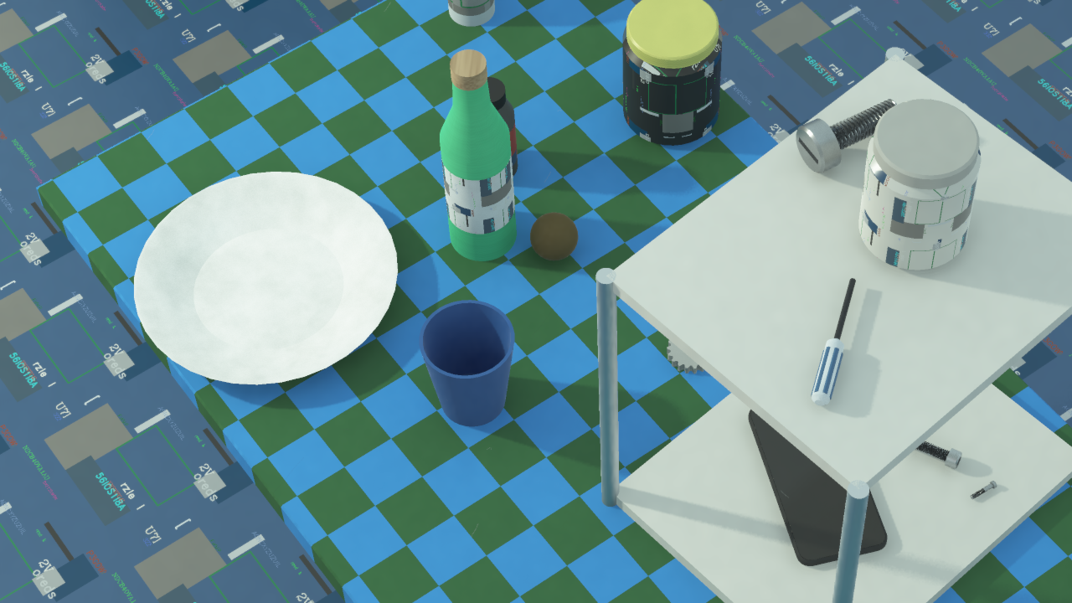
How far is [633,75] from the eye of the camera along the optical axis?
210.7cm

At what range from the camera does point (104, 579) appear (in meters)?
2.669

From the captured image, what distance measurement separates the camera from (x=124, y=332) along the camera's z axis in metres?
2.870

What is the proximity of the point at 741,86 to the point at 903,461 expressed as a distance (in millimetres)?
1196

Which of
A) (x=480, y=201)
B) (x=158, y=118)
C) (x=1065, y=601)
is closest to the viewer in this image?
(x=1065, y=601)

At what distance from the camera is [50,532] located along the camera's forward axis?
2.708 m

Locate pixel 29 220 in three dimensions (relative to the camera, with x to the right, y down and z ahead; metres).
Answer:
(-0.641, -0.102, 2.977)

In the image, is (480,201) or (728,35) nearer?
(480,201)

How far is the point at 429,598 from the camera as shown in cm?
189.9

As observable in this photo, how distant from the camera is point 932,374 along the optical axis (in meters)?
1.635

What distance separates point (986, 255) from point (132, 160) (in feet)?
2.810

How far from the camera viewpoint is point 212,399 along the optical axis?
2.020 meters

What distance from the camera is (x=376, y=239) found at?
2.089 m

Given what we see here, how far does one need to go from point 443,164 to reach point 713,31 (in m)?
0.275

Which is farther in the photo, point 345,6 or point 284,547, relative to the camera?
point 345,6

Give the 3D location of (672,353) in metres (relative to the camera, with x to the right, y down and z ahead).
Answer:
(0.117, 0.044, 2.021)

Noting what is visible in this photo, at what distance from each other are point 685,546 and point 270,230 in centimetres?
49.5
